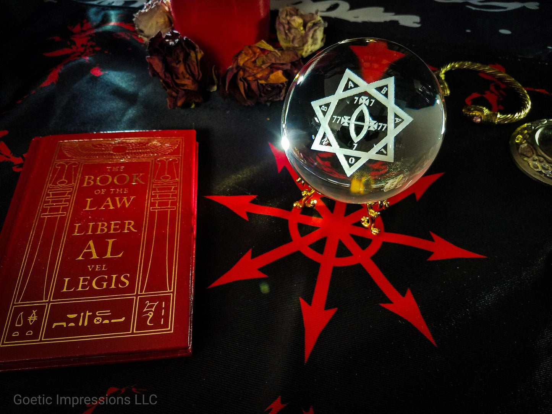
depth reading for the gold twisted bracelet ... 12.8 inches
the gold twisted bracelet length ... 2.9 inches
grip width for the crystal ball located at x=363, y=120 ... 3.8 inches
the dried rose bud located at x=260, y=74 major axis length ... 2.4 inches
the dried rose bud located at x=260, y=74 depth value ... 12.2 inches
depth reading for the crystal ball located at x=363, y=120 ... 9.8 inches
